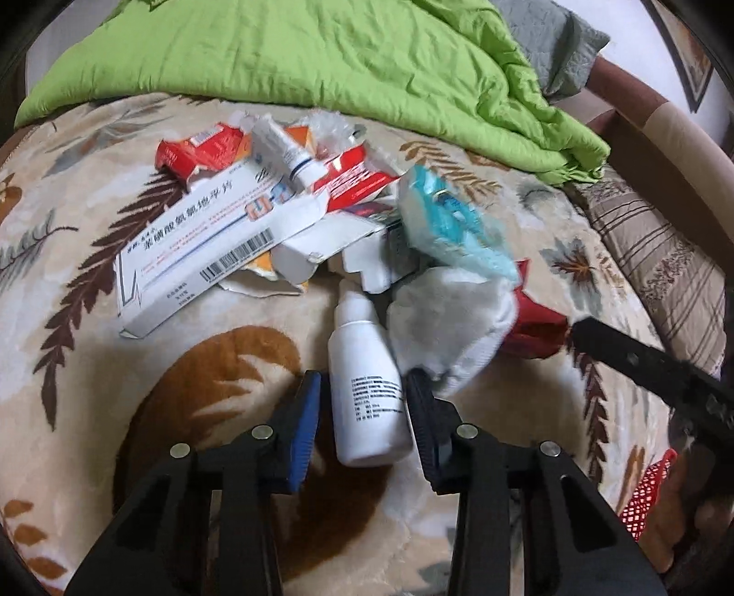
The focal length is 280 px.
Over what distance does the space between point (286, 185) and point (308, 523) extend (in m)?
0.143

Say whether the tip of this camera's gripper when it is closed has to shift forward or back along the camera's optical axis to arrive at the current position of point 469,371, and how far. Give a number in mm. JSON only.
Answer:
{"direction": "back", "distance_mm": 27}

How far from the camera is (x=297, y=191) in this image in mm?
112

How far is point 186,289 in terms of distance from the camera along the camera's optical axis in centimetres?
10.6

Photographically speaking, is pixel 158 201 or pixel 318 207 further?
pixel 158 201

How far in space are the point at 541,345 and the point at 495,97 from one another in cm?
55.0

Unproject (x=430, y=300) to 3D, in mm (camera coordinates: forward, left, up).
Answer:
(112, -26, 2)

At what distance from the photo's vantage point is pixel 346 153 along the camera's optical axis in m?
0.173

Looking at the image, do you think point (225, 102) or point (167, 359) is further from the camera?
point (225, 102)

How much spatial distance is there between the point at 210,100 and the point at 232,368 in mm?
365

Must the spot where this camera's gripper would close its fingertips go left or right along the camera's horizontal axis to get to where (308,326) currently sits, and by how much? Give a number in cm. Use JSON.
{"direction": "left", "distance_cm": 2.9}

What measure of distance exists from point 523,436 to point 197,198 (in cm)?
22.6

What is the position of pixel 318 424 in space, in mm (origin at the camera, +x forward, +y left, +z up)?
(114, 20, -52)

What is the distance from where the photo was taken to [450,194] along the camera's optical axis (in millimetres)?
138

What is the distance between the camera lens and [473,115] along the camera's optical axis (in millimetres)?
430

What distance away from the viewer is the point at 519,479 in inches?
2.47

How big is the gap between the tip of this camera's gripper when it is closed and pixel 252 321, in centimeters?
6.2

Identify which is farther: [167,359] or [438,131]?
[438,131]

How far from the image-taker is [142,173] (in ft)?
0.505

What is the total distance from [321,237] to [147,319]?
0.092 m

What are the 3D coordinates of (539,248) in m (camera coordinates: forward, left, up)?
(0.286, -0.207, 0.068)

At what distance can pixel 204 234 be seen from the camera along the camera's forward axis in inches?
4.31

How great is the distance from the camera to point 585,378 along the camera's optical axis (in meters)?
0.186

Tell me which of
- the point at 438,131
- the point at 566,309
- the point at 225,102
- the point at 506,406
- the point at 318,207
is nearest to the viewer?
the point at 318,207

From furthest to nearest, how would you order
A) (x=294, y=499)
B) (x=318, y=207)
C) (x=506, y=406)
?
1. (x=506, y=406)
2. (x=318, y=207)
3. (x=294, y=499)

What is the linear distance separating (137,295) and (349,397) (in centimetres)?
10.8

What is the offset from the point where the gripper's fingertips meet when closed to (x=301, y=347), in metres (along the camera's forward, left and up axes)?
(0.003, 0.031, 0.014)
